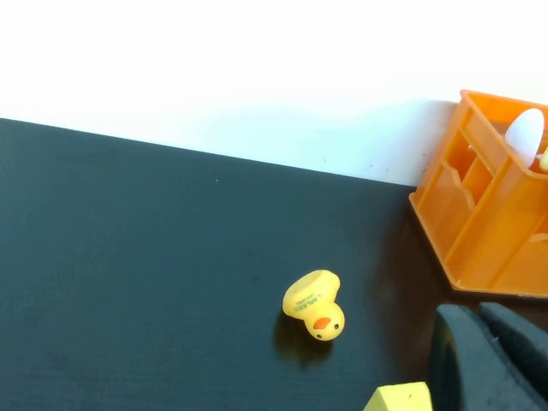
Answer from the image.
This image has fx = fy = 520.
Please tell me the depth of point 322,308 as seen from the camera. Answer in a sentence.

Point 322,308 appears at a camera distance of 15.0 inches.

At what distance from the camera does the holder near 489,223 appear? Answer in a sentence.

The depth of the holder near 489,223 is 17.2 inches.

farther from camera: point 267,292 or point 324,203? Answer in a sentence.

Of point 267,292 and point 324,203, the one farther from the camera is point 324,203.

